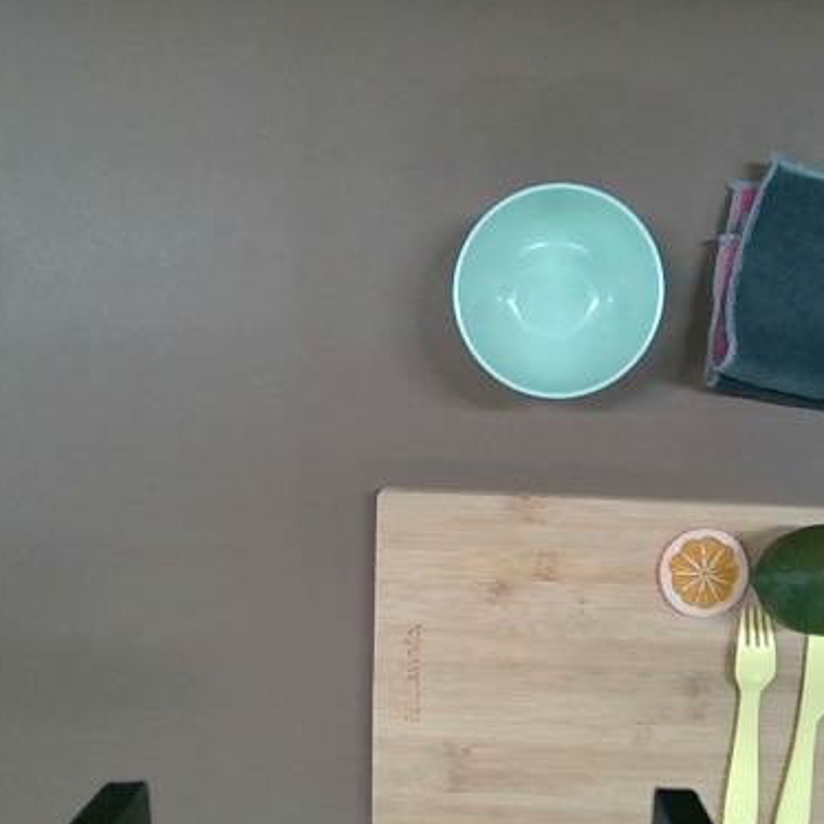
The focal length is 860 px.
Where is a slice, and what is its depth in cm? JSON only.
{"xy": [703, 571], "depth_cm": 54.2}
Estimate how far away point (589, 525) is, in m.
0.544
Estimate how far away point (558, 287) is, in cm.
51.9
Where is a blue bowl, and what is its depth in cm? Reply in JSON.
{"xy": [560, 285], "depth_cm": 51.9}
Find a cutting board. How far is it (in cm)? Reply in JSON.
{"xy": [545, 692], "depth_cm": 56.2}
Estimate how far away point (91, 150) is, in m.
0.534
